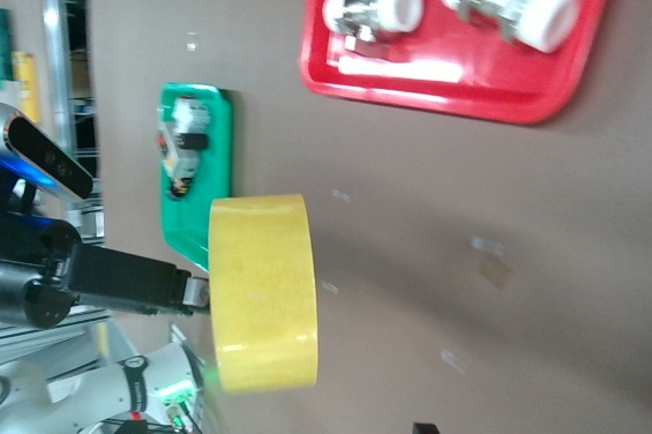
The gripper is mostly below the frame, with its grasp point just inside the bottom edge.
Question: Does the plain red tray at pixel <454, 66> appear on the left or right relative to the tool tip?
Answer: right

Question: vertical offset of the plain red tray at pixel <454, 66> from the tool axis in the gripper's frame? (in cm) Round it. Digits only. Use signs: + is down.
Answer: -22

Question: What's the z-distance of the plain red tray at pixel <454, 66> from the camera? (in cm) Round it. Digits only.
Answer: 42

